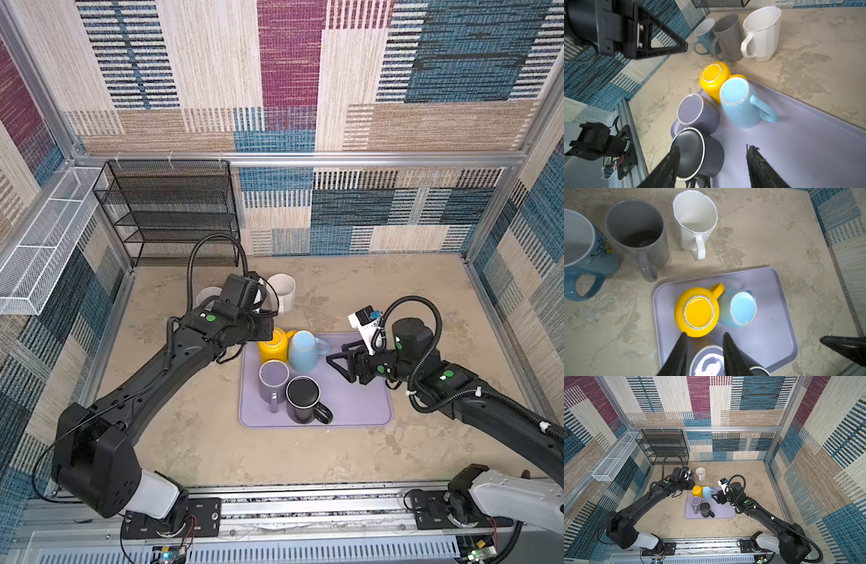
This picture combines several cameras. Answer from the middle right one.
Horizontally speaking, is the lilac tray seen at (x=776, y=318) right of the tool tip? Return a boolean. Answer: True
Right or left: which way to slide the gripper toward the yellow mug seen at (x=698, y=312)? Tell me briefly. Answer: Left, as far as I can tell.
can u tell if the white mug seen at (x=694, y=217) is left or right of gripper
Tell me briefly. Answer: Left, that's it.
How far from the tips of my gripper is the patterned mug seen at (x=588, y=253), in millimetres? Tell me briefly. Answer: About 195mm straight-line.
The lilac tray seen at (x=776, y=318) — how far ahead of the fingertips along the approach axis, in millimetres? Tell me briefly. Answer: 180mm forward.
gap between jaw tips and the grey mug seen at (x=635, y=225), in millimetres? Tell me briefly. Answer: Distance is 236mm.
